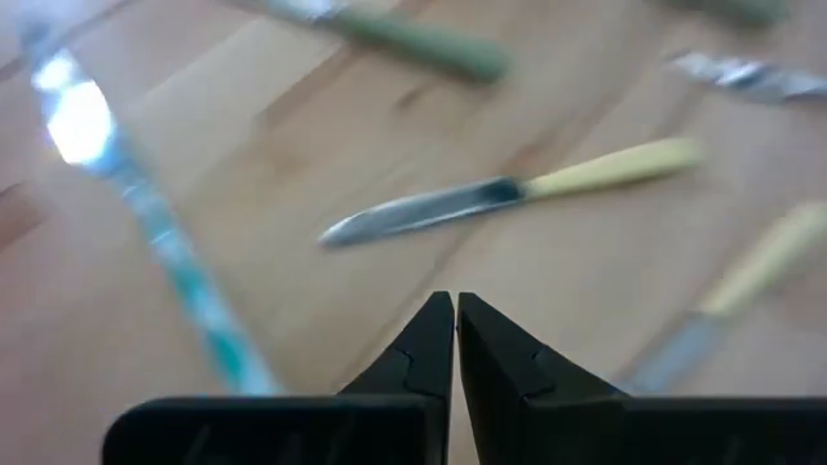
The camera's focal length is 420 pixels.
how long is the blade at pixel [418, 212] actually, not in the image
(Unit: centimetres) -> Approx. 10.4 cm.
